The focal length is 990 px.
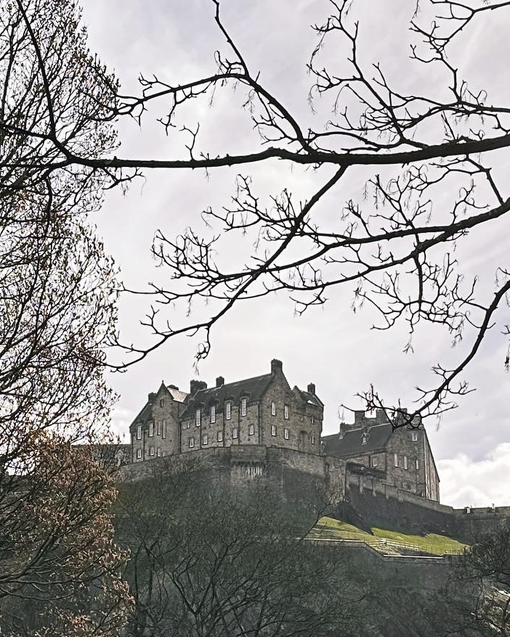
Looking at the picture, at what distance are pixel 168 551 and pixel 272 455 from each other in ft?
97.3

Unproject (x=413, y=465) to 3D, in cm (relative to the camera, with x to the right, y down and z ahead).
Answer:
(1096, 1027, 6930)

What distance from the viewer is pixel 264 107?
274cm

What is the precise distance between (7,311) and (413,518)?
60.6 m

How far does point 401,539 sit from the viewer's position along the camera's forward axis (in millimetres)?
56123

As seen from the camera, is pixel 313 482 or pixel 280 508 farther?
pixel 313 482

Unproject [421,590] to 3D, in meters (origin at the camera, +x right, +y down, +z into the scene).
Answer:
(7.41, 12.12, 44.07)

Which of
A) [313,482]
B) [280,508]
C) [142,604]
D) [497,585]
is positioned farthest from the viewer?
[313,482]

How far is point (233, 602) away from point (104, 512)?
757 inches

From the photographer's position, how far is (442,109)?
3.05 meters

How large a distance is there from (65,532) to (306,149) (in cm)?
673

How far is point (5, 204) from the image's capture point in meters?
6.16

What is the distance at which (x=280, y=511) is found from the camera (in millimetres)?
38327

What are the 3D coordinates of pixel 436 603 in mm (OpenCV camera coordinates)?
(7497, 11781, 40868)

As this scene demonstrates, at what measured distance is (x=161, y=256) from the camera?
3034 mm

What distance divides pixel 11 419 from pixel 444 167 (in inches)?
173

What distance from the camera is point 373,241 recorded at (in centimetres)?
289

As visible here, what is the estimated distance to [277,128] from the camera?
2.73m

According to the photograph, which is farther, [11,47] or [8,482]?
[8,482]

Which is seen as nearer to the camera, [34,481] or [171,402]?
[34,481]

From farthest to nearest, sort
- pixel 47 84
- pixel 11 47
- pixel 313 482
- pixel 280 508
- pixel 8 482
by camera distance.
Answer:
pixel 313 482 → pixel 280 508 → pixel 8 482 → pixel 11 47 → pixel 47 84

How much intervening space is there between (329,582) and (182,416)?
1240 inches

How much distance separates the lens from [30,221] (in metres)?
5.91
